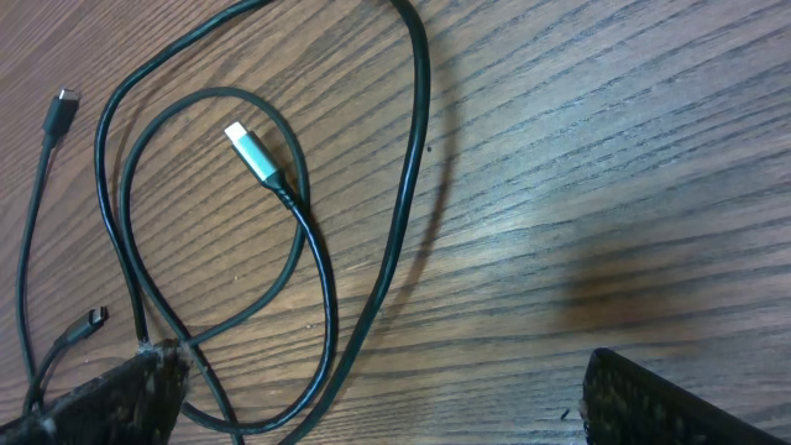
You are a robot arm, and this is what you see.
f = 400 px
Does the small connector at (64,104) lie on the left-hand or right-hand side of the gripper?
Left, I think.
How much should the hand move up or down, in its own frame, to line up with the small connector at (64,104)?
Move the gripper 35 mm up.
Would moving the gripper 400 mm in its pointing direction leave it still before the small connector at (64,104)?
No
